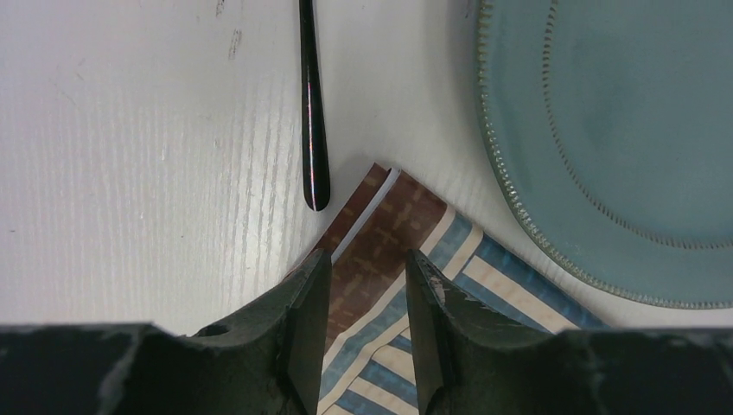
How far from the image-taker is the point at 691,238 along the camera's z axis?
0.528ft

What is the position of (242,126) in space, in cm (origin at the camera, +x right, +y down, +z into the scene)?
(-5.2, -3.3, 15.0)

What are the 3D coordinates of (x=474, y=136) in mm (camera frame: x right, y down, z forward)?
(42, -30, 155)

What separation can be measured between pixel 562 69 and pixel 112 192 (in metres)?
0.188

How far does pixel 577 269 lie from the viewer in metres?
0.154

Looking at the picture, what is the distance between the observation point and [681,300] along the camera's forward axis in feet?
0.526

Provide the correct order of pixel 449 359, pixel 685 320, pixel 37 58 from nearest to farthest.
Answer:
pixel 449 359 → pixel 37 58 → pixel 685 320

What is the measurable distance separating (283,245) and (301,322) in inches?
3.36

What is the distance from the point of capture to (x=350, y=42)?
142 millimetres

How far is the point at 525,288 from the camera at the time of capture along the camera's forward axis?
0.161m

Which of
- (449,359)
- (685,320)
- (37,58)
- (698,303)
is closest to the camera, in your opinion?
(449,359)

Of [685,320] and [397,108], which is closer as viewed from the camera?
[397,108]

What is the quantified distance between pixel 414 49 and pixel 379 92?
21mm

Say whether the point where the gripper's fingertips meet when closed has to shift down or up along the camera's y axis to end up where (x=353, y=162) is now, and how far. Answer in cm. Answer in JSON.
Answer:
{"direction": "up", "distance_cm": 3.8}

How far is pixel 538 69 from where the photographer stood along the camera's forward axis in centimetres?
13.6

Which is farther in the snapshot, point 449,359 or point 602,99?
point 602,99

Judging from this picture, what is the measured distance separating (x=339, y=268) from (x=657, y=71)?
0.149 meters

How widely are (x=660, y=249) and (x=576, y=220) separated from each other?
0.141ft

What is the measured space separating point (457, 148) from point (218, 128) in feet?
0.322

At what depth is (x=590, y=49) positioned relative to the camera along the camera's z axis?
140 millimetres

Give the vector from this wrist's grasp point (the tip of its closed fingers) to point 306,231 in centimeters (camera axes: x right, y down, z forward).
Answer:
(-2.7, -0.9, 1.5)

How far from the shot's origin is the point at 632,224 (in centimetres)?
15.8

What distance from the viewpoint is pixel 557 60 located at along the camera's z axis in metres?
0.139

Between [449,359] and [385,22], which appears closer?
[449,359]

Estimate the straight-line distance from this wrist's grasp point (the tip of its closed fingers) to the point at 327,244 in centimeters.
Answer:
2.1

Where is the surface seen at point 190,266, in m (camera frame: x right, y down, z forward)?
(-0.082, 0.026, 0.168)

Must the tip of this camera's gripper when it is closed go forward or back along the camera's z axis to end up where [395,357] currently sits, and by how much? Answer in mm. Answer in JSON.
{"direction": "forward", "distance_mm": 33}
